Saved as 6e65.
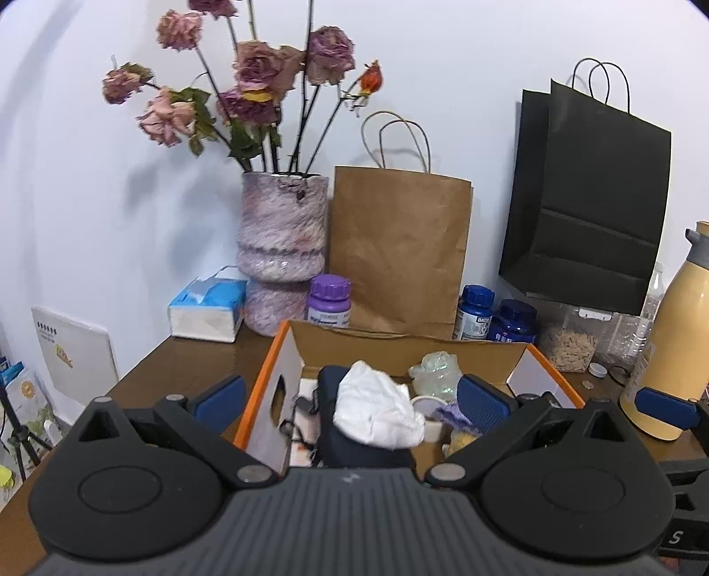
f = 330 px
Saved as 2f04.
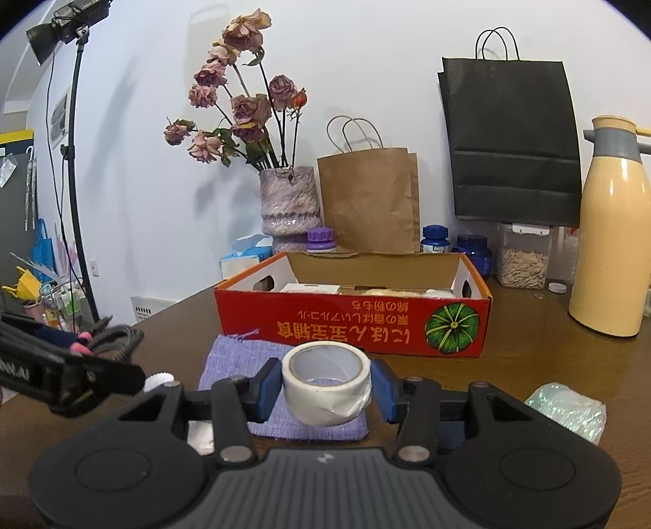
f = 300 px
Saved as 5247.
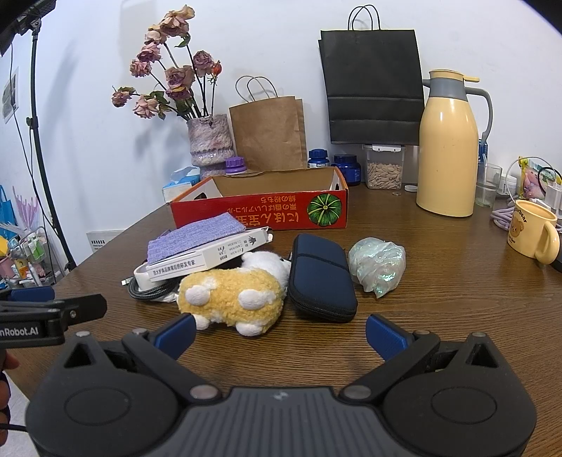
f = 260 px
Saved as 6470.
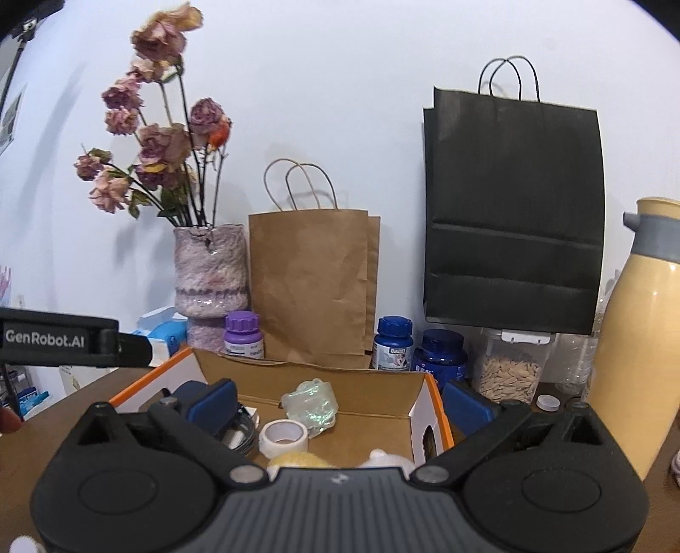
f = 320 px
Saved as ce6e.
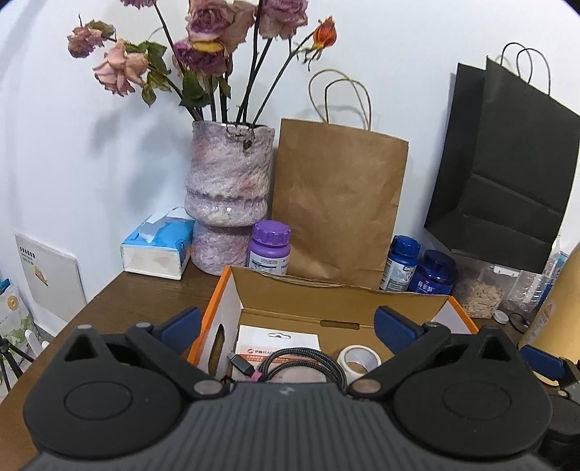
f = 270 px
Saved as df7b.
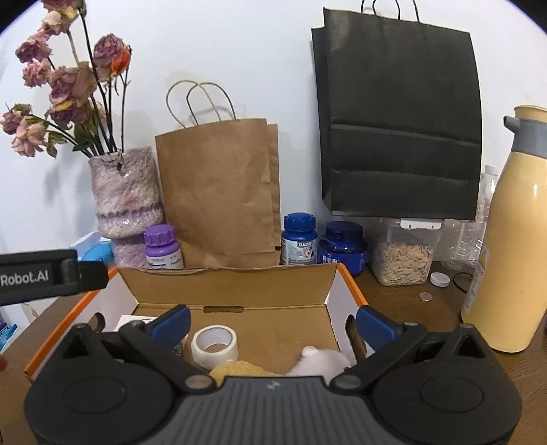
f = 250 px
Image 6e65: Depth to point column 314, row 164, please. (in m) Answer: Roughly 0.504 m.
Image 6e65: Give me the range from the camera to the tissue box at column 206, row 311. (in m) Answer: Looks like 0.433 m.
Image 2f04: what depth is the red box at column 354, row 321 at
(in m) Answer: The red box at column 354, row 321 sits about 0.323 m away.
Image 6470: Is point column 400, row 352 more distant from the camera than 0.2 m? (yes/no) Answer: Yes.
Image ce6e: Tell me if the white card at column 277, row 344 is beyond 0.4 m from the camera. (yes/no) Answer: No.
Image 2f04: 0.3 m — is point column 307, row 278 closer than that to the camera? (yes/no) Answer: No.
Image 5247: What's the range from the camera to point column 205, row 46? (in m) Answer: Somewhere near 0.622 m.
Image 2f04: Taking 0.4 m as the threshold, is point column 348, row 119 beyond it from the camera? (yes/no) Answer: Yes.
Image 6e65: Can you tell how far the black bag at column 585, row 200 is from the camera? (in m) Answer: It's about 0.376 m away.
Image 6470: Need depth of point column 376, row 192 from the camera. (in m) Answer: Maybe 0.490 m.
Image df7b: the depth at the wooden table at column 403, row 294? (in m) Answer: Roughly 0.371 m from the viewpoint.
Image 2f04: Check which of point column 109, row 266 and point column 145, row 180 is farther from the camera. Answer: Point column 109, row 266 is further away.
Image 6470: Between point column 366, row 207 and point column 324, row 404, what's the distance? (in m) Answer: Roughly 0.319 m.
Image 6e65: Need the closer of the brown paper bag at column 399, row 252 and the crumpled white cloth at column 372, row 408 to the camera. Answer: The crumpled white cloth is closest.
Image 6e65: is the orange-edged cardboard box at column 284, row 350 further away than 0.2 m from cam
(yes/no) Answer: Yes.
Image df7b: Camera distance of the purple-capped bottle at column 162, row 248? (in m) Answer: Close to 0.383 m.
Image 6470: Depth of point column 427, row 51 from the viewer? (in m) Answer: Roughly 0.400 m from the viewpoint.
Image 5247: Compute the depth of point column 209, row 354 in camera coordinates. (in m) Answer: Somewhere near 0.228 m.
